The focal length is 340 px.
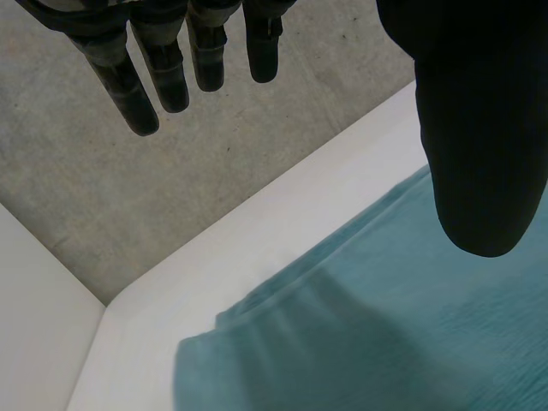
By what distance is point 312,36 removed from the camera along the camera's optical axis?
0.627m

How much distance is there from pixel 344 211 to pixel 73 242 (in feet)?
1.582

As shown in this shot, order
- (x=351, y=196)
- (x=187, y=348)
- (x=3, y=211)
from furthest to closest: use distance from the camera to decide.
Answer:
(x=3, y=211) → (x=351, y=196) → (x=187, y=348)

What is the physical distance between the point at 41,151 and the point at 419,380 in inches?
24.30

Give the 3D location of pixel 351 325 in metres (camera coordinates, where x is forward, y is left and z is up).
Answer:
(0.250, -0.057, -0.088)

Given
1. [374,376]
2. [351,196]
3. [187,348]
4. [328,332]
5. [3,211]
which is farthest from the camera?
[3,211]

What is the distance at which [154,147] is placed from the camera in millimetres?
593

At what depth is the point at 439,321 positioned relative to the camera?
0.212 m

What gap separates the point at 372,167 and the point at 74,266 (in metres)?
0.536

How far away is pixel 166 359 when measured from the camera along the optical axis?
349 millimetres

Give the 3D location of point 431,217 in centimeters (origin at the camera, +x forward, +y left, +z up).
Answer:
(30.2, -14.1, -0.9)

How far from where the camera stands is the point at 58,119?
0.544 metres

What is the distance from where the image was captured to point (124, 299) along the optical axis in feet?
1.895

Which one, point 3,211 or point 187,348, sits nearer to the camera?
point 187,348

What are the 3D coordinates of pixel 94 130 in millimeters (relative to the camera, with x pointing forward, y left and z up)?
(561, 303, 131)

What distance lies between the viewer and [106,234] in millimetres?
602

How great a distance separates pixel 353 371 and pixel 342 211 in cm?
21.2

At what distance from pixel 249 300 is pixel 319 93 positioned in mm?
453

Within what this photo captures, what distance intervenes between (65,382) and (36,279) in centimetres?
16.6

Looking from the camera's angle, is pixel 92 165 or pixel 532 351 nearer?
pixel 532 351

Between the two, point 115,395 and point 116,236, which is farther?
point 116,236

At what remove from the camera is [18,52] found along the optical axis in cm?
51.1

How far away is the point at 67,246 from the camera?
0.588m
